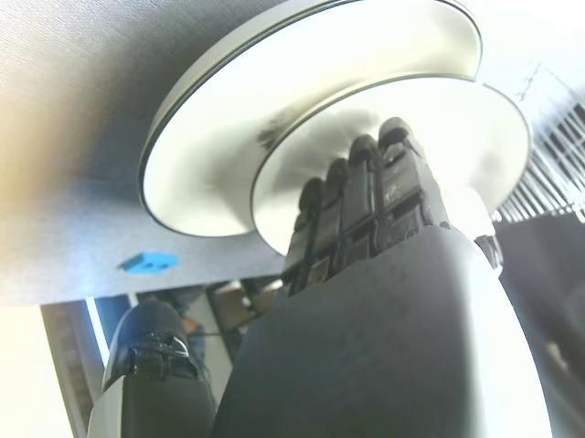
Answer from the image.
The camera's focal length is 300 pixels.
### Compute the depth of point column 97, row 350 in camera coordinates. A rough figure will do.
19 in

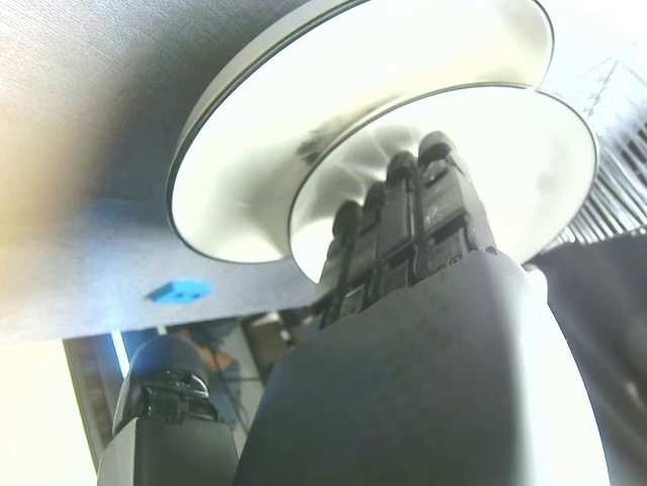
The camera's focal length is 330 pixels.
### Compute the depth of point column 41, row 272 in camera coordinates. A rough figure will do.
7 in

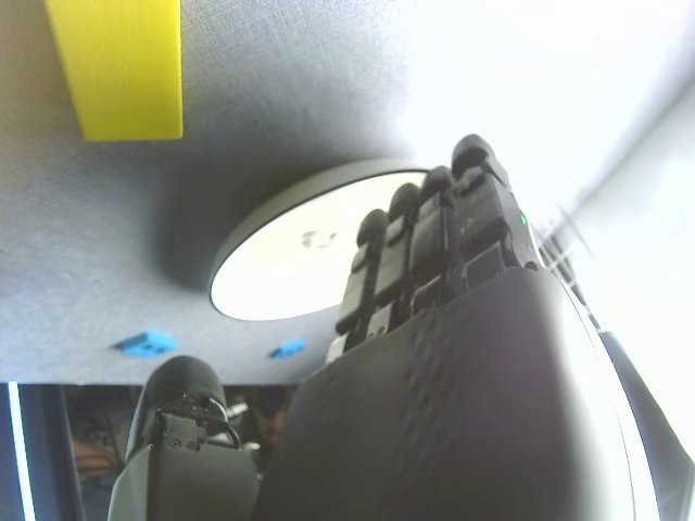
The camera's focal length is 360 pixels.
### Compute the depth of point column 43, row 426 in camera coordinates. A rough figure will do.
19 in

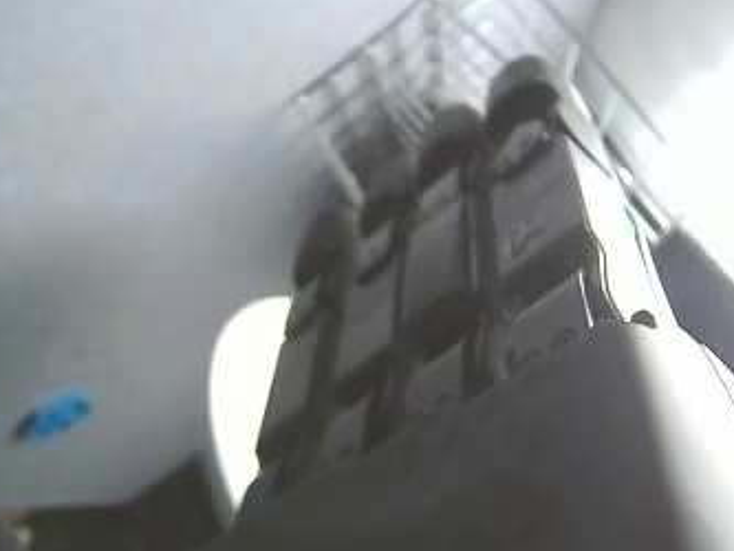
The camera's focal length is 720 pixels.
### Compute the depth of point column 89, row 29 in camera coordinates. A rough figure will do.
10 in

